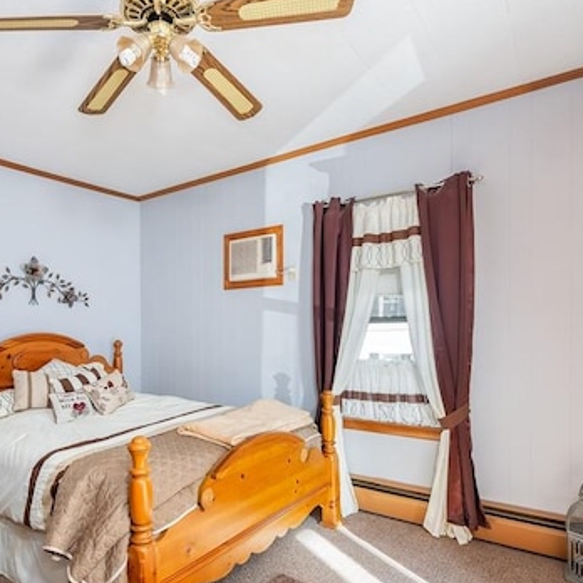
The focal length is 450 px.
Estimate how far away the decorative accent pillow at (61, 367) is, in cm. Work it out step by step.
Edges: (38, 369), (79, 368)
Real size ~ 30.8 cm
Size in pixels = sqrt((79 - 38)**2 + (369 - 368)**2) = 41 px
Distance = focal length * real size / size in pixels = 450 * 30.8 / 41 = 338.0 cm
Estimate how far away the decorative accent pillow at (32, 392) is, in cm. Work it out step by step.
Edges: (24, 370), (24, 410)
Real size ~ 28.7 cm
Size in pixels = 410 - 370 = 40 px
Distance = focal length * real size / size in pixels = 450 * 28.7 / 40 = 322.9 cm
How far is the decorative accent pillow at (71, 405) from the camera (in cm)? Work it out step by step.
Edges: (50, 407), (92, 407)
Real size ~ 27.7 cm
Size in pixels = 92 - 50 = 42 px
Distance = focal length * real size / size in pixels = 450 * 27.7 / 42 = 296.8 cm
